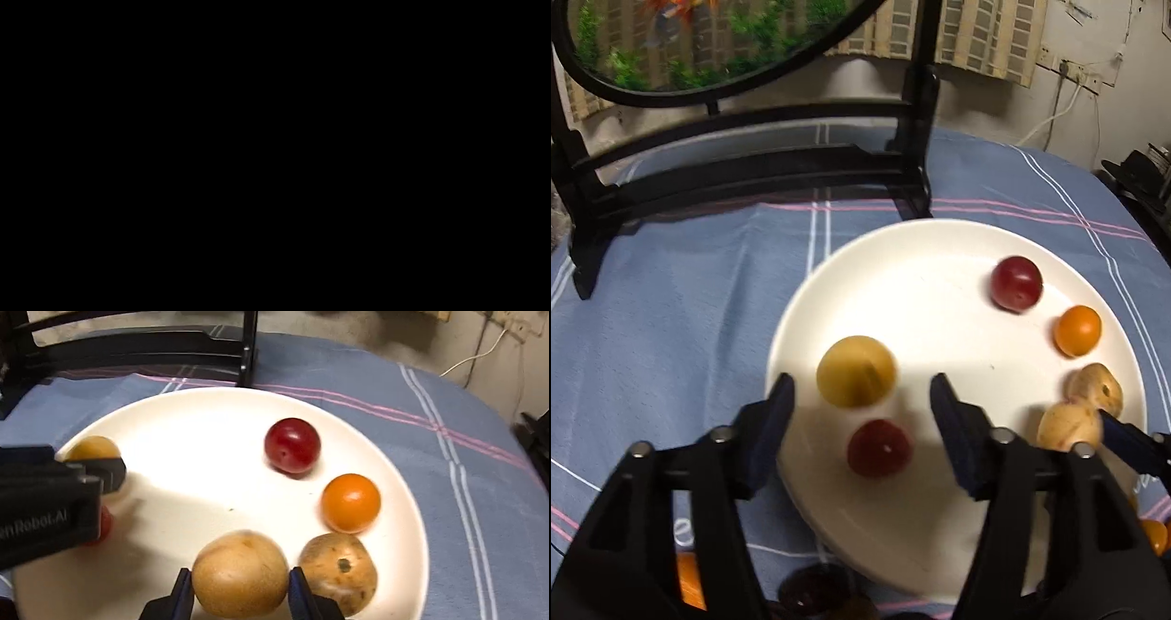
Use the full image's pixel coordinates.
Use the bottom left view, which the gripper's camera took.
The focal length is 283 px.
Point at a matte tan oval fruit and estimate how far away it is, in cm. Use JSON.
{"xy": [241, 574], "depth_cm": 10.1}
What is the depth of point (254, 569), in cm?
10.3
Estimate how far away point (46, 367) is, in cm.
29.5
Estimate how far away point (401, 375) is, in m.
0.33
